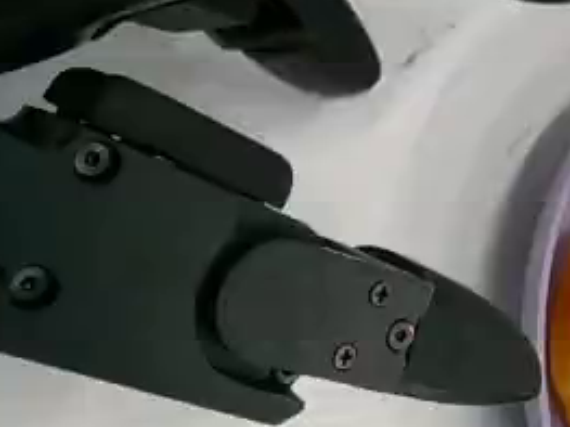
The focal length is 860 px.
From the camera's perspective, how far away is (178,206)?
0.10m

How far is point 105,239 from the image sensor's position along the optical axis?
0.09m

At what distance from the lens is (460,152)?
24.9 centimetres

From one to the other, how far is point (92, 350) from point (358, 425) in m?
0.15

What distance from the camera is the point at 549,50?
0.875 feet

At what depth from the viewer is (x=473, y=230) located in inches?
9.79

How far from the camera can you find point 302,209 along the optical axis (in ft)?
0.75

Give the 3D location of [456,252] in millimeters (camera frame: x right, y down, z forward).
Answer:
(49, 11, 246)

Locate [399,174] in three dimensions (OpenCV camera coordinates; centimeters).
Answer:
(3.2, -1.1, 24.0)

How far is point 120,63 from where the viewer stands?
0.21 meters

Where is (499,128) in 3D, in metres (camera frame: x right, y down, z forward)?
(0.065, -0.026, 0.255)

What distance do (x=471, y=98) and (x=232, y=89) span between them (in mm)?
75

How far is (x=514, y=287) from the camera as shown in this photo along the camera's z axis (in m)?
0.25

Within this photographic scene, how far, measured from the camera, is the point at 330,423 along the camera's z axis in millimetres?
226
